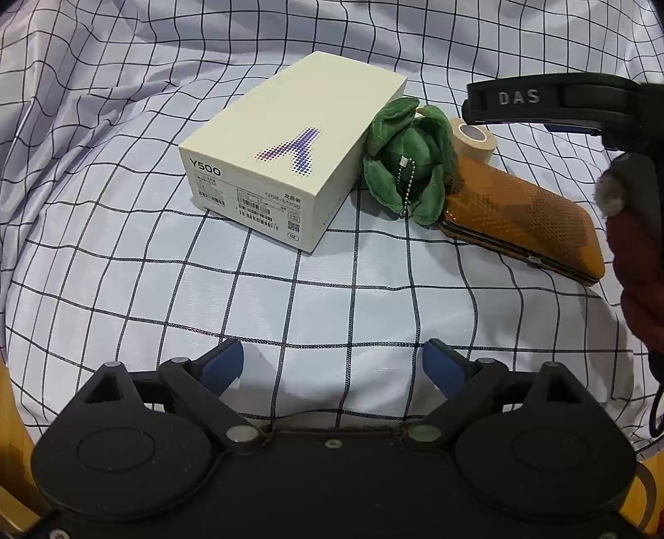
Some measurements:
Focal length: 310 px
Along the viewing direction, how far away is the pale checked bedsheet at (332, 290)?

18.0 cm

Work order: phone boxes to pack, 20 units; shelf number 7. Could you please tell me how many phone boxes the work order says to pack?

20 units

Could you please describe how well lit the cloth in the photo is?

The cloth is brightly lit, with some soft shadows and shiny patches.

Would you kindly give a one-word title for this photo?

Gripper

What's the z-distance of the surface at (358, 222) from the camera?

20.7 cm

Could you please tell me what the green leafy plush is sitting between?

It sits between a pale cardboard box and an orange-brown textured case.

